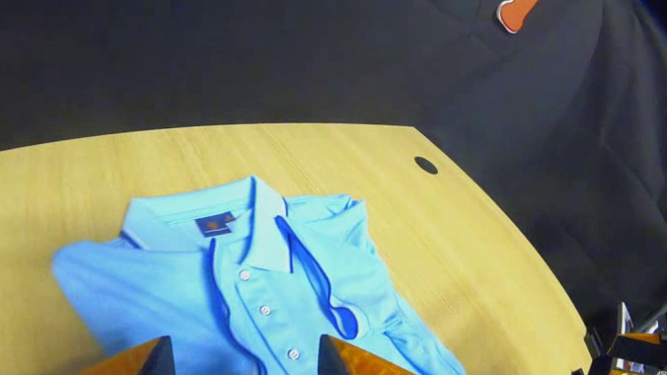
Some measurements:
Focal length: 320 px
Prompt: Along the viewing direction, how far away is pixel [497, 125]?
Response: From where the picture was taken, pixel [497, 125] is about 21.1 in away.

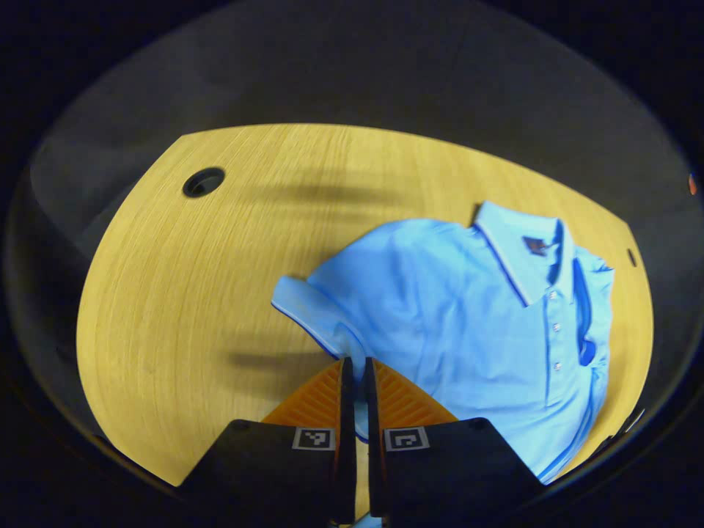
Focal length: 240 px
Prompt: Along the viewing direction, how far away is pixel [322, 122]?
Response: From where the picture was taken, pixel [322, 122] is about 10.7 in away.

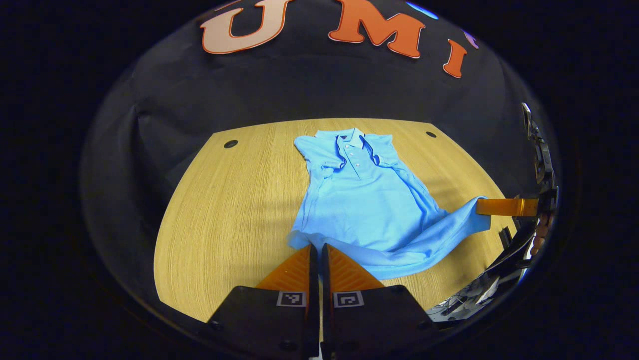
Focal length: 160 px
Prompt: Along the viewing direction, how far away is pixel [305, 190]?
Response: From where the picture was taken, pixel [305, 190] is about 14.0 in away.

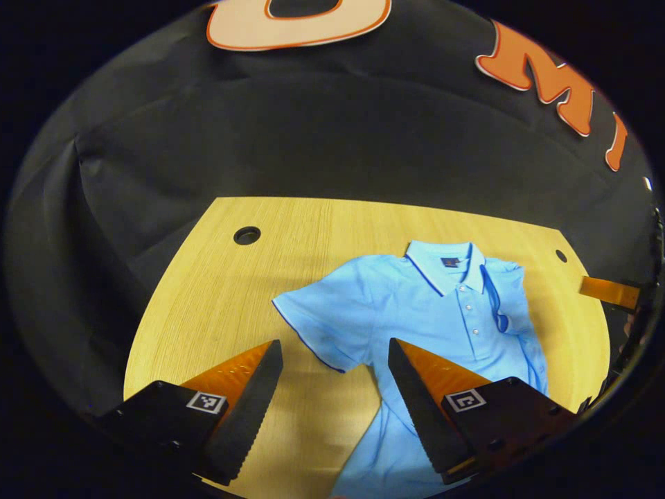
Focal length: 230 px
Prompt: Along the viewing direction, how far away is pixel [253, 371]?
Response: From where the picture was taken, pixel [253, 371] is about 3.9 in away.

